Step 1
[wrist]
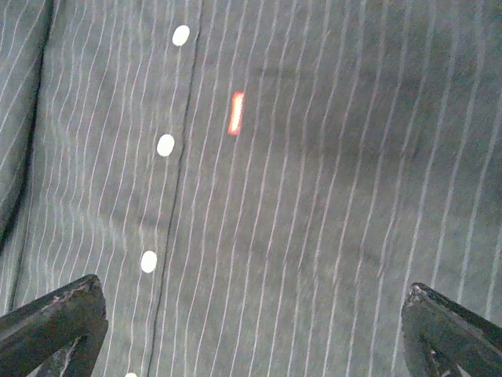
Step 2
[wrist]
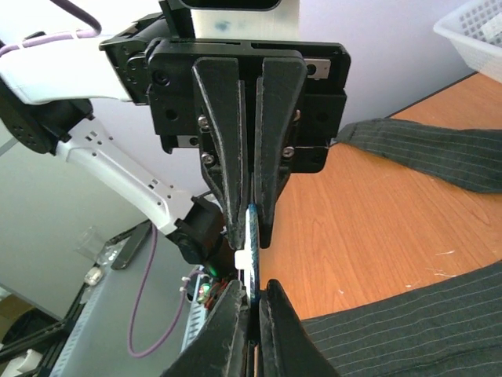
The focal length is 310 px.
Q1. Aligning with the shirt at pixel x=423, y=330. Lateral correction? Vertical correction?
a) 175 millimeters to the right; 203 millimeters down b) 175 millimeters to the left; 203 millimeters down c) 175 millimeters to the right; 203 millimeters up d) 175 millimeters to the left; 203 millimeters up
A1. a

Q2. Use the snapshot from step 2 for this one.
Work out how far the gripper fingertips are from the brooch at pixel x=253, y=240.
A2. 17 millimeters

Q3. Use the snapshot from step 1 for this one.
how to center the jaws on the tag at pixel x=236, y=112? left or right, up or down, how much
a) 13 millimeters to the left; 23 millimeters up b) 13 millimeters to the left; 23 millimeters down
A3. a

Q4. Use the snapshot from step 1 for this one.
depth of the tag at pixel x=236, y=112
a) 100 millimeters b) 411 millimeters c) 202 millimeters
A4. c

